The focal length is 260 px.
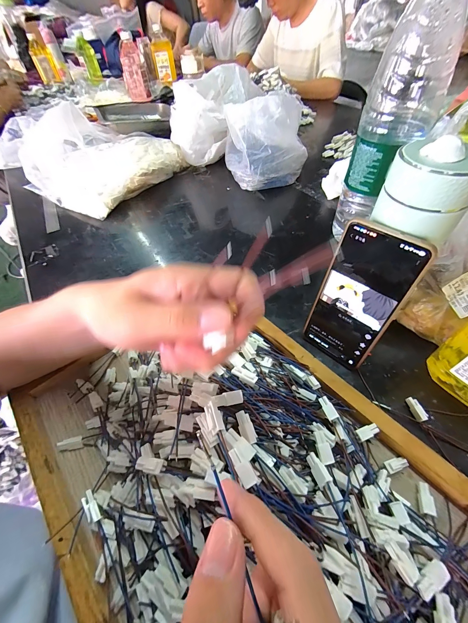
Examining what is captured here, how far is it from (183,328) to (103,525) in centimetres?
20.7

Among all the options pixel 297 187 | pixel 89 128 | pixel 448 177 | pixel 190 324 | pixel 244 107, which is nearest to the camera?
pixel 190 324

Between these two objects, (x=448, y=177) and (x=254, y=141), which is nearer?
(x=448, y=177)

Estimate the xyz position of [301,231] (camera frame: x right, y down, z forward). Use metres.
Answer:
(0.136, -0.162, 0.523)

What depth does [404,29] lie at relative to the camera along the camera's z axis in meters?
0.29

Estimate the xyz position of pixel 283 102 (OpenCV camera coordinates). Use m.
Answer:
(0.107, -0.447, 0.555)

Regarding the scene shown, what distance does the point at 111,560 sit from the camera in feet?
0.69

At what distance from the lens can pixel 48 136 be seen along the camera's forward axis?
0.83 meters

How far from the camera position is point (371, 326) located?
0.919 feet

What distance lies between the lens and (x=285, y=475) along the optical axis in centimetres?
19.4

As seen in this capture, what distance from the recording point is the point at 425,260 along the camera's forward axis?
0.22 metres

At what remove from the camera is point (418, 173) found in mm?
210

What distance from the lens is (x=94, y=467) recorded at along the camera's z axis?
27.3cm

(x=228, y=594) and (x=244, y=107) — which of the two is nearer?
(x=228, y=594)

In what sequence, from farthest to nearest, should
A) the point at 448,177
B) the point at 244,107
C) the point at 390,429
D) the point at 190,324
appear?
the point at 244,107, the point at 390,429, the point at 448,177, the point at 190,324

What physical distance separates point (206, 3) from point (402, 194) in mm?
2209

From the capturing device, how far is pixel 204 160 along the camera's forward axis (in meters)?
0.73

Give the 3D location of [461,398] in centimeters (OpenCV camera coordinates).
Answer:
(25.7, 9.9, 29.4)

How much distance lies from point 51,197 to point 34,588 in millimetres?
730

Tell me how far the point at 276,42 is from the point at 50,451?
1.84 metres

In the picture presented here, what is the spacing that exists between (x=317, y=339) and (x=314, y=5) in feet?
5.07

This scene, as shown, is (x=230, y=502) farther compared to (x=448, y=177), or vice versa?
(x=448, y=177)

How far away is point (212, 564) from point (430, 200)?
0.888ft
